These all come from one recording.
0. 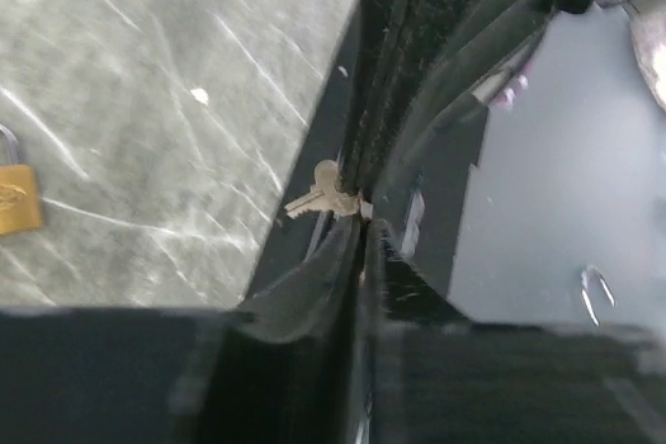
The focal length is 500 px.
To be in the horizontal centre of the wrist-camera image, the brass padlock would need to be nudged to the right.
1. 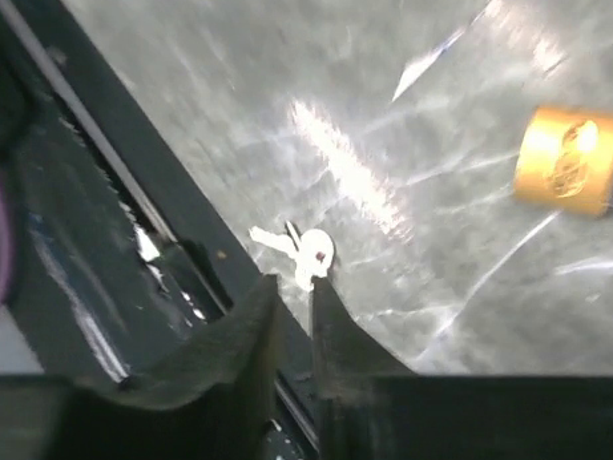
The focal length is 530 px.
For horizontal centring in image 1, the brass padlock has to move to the left.
